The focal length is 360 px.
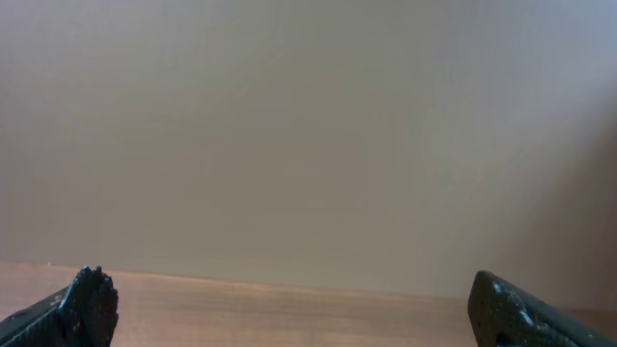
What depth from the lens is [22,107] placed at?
535 millimetres

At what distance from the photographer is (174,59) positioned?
565mm

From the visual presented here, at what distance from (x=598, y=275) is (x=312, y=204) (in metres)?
0.737

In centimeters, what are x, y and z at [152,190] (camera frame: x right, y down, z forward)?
(-27.5, 3.0, 61.2)

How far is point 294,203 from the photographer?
674 mm

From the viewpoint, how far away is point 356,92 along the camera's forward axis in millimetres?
644

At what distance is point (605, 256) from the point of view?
0.870 meters

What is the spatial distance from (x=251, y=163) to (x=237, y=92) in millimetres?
126

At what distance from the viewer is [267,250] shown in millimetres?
688

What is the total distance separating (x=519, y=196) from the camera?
0.777 meters

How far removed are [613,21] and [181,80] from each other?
83.2 centimetres

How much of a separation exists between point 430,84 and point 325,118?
0.210 meters

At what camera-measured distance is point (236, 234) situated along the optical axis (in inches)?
26.24

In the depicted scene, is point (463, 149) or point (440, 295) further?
point (440, 295)

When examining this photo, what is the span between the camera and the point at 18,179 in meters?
0.561

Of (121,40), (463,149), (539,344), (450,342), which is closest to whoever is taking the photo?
(539,344)

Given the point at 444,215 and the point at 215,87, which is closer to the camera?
the point at 215,87

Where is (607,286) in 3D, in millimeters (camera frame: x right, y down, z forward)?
(723, 272, 894)

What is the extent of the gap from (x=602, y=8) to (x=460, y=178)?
0.421 meters

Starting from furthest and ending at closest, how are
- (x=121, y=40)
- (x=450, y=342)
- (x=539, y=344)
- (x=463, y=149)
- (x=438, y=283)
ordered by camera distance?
1. (x=438, y=283)
2. (x=463, y=149)
3. (x=450, y=342)
4. (x=121, y=40)
5. (x=539, y=344)

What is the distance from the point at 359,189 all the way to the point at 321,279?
200mm

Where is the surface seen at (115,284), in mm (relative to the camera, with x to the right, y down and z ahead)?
(-331, 191, 597)

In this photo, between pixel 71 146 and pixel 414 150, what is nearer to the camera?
pixel 71 146
